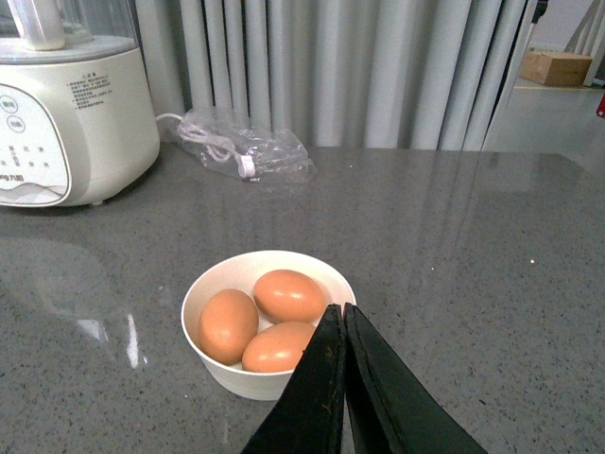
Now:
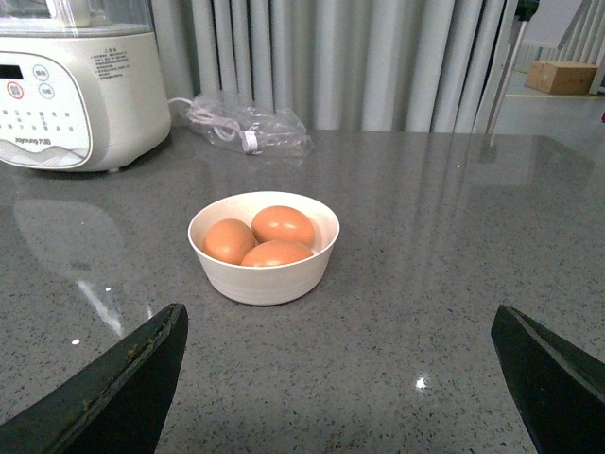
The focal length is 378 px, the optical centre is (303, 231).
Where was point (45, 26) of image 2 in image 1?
[13, 50]
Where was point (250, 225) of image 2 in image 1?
[251, 294]
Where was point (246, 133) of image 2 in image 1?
[242, 158]
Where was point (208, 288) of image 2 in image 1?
[205, 375]
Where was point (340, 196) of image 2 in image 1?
[348, 236]
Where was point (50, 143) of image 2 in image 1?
[23, 179]
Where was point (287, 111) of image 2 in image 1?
[286, 131]
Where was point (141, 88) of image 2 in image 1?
[125, 113]
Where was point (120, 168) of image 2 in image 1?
[104, 201]
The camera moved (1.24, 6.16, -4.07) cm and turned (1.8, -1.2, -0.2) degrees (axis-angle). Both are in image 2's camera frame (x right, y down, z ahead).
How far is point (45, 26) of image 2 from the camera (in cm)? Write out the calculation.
Match in image 1: (13, 50)
Lens distortion: small
Corrected for the turn = (13, 50) rotated by (-1.8, 1.2, 0.2) degrees = (30, 66)
Disparity in y = 66 - 26 = 40 px
Pixels from centre = 66 - 231 = -165 px
Depth = (focal length × move down - pixels from centre × move ahead) / disparity = (378 × 6.16 - (-165) × (-4.07)) / 40 = (2328.48 - 671.55) / 40 = 1656.93 / 40 = 41.4 cm
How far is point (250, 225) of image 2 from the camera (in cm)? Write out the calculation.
Match in image 1: (251, 294)
Lens distortion: small
Corrected for the turn = (251, 294) rotated by (-1.8, 1.2, 0.2) degrees = (259, 306)
Disparity in y = 306 - 225 = 81 px
Pixels from centre = 306 - 231 = 75 px
Depth = (focal length × move down - pixels from centre × move ahead) / disparity = (378 × 6.16 - 75 × (-4.07)) / 81 = (2328.48 - (-305.25)) / 81 = 2633.73 / 81 = 32.5 cm
